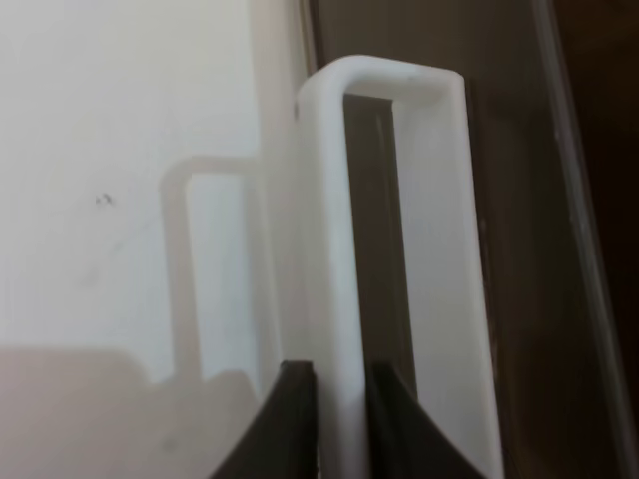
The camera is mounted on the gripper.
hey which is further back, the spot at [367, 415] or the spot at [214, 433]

the spot at [214, 433]

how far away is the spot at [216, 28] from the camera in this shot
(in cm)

about 17.3 centimetres

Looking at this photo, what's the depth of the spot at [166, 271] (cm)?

about 15.9 centimetres

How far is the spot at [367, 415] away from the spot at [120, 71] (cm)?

about 11.0 centimetres

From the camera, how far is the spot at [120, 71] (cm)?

about 16.0 centimetres

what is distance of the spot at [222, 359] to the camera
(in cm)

about 16.3 centimetres

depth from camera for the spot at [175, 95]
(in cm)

about 16.5 centimetres

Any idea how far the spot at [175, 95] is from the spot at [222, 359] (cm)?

about 7.2 centimetres

